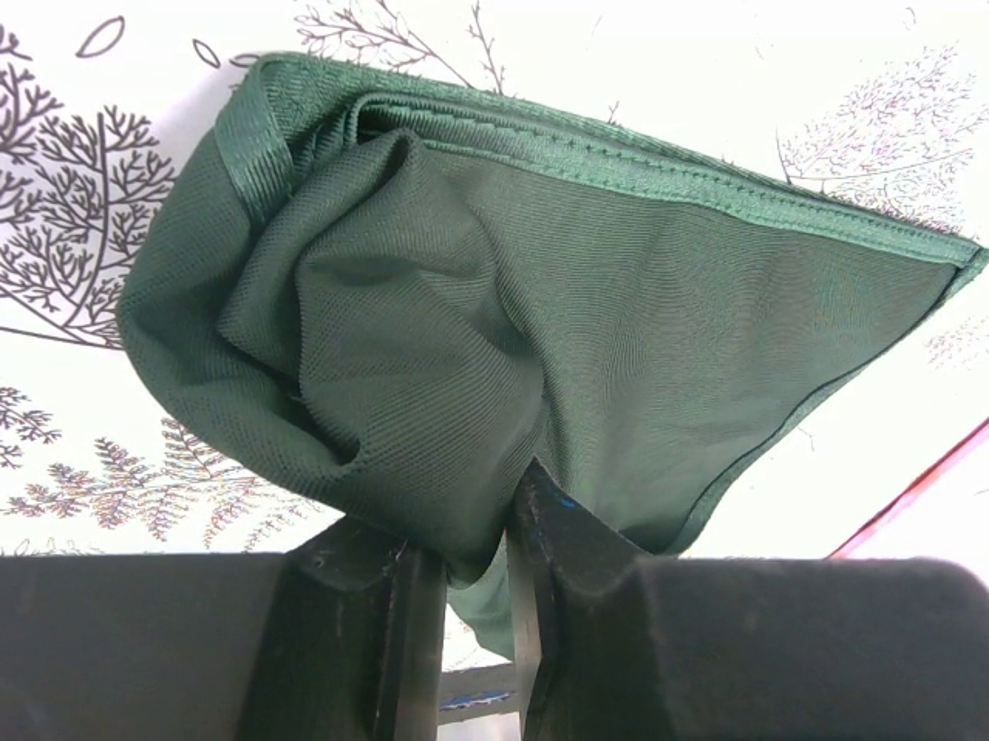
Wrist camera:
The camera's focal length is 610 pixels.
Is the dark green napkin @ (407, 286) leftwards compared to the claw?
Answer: Yes
